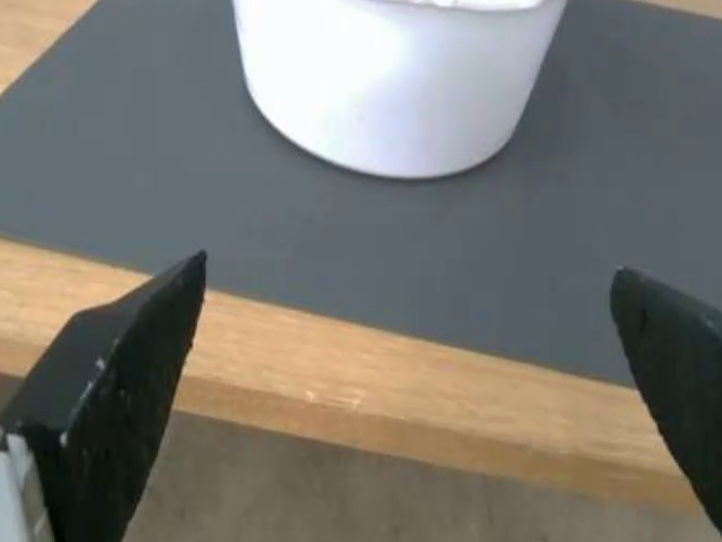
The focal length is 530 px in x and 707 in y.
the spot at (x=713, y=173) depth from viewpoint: 353 millimeters
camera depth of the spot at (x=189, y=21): 395 millimeters
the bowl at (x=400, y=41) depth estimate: 252 millimeters
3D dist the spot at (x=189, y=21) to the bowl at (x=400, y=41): 213 millimeters
